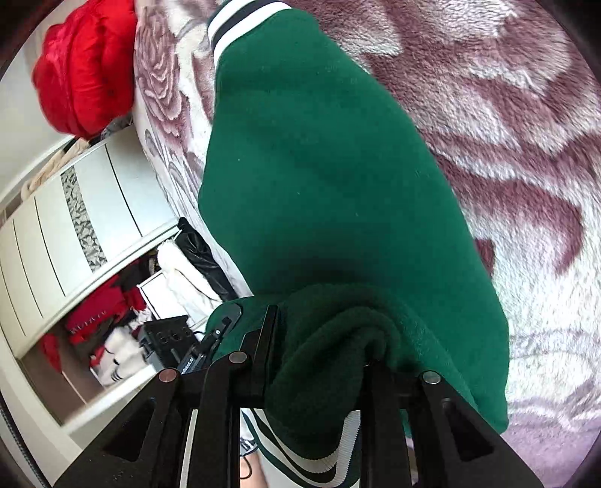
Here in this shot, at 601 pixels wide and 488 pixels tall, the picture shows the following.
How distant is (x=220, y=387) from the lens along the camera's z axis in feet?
0.198

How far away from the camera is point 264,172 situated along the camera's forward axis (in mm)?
139

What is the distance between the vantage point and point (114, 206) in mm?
1150

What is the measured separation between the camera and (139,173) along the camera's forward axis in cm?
126.2

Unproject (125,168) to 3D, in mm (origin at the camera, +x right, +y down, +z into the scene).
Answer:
(-1230, -623, 1208)

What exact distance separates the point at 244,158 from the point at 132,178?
1630 millimetres

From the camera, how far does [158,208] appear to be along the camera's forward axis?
130.8 cm

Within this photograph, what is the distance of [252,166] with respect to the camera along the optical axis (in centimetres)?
14.4

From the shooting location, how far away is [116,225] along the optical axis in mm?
1147

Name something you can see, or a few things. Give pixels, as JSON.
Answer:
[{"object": "blanket", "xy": [526, 149]}]

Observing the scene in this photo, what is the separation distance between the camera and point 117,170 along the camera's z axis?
1178mm

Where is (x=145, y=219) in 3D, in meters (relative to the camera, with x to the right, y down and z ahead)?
(-0.996, -0.244, 1.255)
